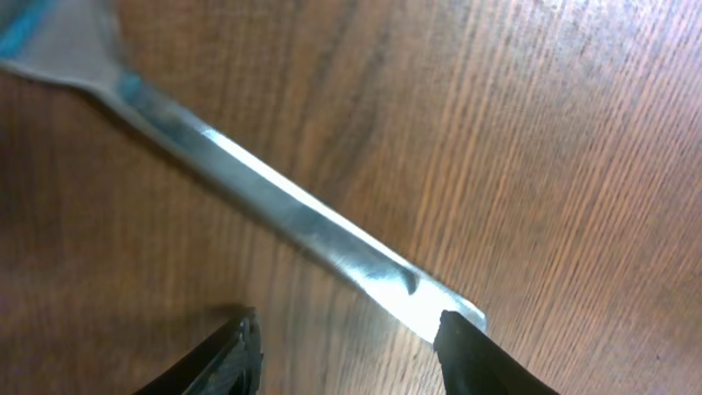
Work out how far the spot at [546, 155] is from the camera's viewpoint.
10.1 centimeters
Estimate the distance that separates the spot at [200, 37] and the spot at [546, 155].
9.5 centimeters
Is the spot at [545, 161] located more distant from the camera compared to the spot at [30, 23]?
yes
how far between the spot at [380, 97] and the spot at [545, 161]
5.3 centimeters
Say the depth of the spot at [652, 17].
9.3 centimeters
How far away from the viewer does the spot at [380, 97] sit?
8.7 centimeters
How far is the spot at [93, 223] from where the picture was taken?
8.4 centimeters
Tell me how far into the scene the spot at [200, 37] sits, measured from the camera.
7.5 centimeters
